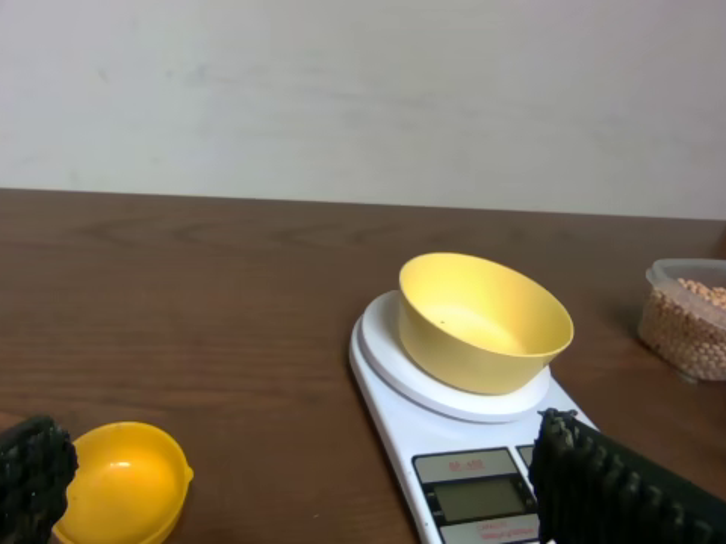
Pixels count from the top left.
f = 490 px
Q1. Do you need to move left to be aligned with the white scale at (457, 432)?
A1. No

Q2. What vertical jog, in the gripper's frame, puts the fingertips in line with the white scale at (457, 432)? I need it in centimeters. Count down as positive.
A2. +15.1

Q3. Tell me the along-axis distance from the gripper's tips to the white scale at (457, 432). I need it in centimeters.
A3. 15.9

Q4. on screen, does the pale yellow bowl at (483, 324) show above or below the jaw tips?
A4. Above

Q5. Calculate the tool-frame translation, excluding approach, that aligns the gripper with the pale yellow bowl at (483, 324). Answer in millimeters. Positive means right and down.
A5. (+135, +129)

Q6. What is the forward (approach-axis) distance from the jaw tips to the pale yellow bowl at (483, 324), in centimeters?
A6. 25.1

